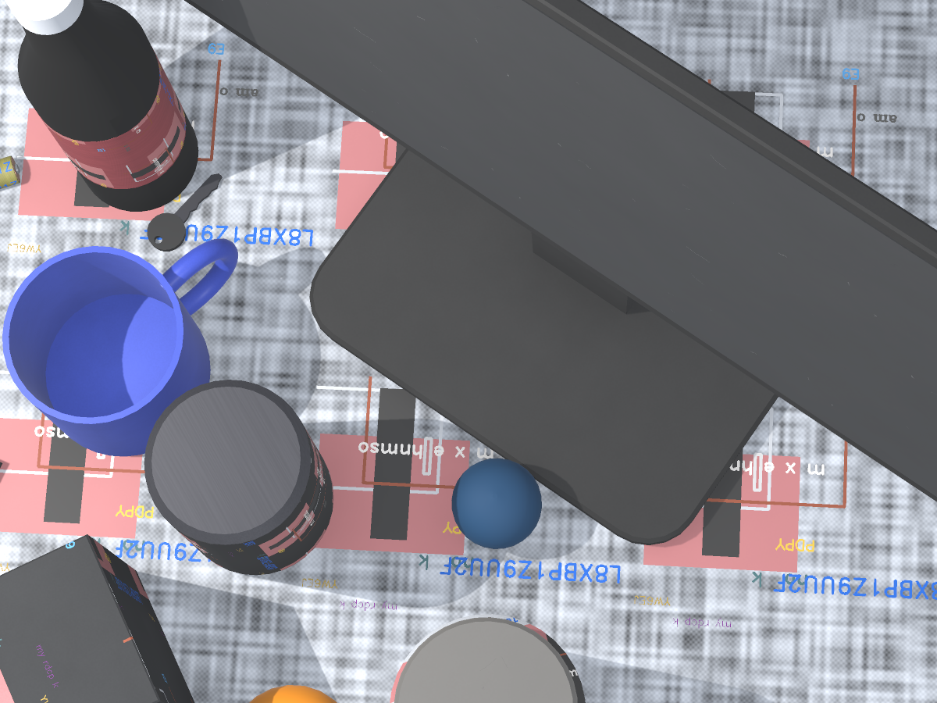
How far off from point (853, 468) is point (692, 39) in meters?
0.230

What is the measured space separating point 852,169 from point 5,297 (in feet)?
1.389

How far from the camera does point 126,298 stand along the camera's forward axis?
121.2 cm

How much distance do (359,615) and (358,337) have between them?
134 millimetres

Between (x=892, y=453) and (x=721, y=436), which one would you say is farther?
(x=721, y=436)

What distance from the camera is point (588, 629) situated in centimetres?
117.0

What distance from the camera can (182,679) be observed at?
116.4cm

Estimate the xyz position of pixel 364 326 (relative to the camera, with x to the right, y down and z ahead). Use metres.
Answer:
(-0.051, -0.012, 1.197)

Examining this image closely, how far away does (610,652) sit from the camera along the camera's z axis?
1.167 m

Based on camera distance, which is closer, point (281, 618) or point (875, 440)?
point (875, 440)

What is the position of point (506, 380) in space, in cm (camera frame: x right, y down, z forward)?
(1.8, 1.4, 118.8)

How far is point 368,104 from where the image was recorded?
109.7 cm

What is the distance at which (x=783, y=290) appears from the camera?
937mm

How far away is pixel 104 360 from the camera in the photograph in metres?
1.205

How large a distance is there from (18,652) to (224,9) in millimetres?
301

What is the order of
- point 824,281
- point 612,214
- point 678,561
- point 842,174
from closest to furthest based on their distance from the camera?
point 842,174
point 824,281
point 612,214
point 678,561

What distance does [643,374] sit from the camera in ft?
3.889
